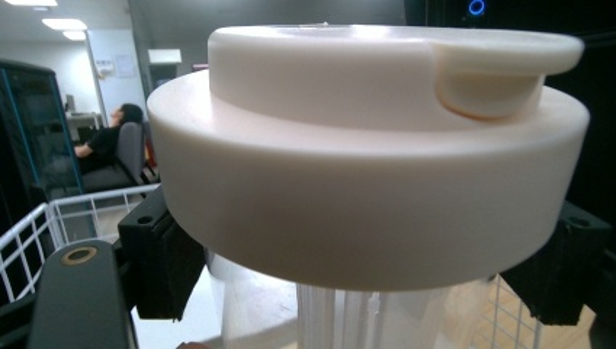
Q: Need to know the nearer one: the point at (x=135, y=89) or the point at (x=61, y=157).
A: The point at (x=61, y=157)
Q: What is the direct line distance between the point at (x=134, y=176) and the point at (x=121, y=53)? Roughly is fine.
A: ~1.6 m
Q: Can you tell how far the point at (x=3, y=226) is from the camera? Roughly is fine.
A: ~1.0 m
